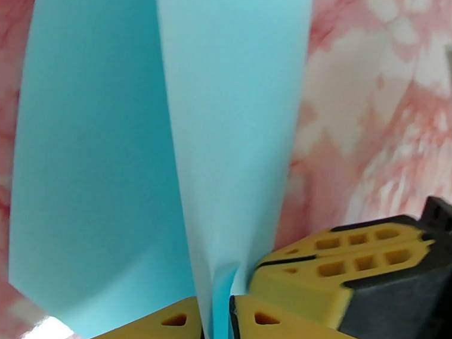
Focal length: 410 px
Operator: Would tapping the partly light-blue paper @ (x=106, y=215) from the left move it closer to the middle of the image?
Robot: Yes
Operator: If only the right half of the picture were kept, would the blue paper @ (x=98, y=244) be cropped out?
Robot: Yes
